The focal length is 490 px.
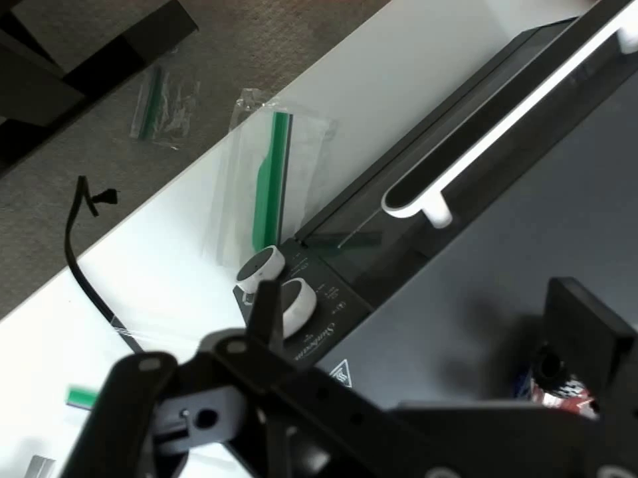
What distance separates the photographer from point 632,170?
277mm

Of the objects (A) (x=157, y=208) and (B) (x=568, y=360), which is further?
(A) (x=157, y=208)

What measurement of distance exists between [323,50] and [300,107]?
844mm

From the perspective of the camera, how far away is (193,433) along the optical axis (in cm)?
11.5

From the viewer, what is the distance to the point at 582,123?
267mm

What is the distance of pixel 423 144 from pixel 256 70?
878mm

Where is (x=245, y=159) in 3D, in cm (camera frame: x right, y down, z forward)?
(-6.6, -7.3, 44.3)

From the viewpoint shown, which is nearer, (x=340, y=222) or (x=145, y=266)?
(x=340, y=222)

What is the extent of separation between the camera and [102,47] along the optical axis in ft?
3.30

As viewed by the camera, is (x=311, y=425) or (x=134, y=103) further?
(x=134, y=103)

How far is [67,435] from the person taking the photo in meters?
0.43

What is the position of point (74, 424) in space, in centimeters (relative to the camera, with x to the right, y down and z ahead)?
(-21.6, 16.5, 43.3)

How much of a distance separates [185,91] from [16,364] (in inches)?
34.30

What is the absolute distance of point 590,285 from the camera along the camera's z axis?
0.930ft

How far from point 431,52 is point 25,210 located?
1024mm

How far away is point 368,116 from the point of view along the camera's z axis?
46.2 centimetres

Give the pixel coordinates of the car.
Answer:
(566, 395)

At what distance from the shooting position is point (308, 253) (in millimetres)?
384
